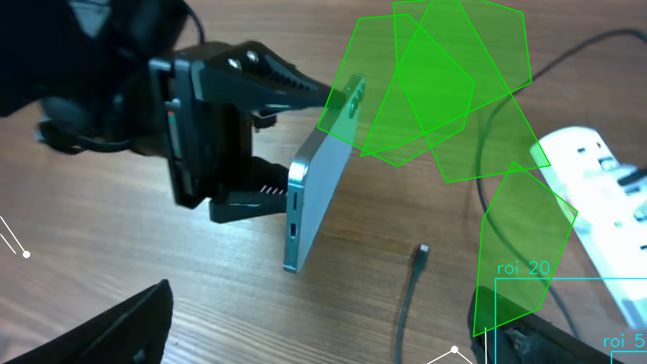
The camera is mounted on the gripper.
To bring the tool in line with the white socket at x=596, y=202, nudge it right.
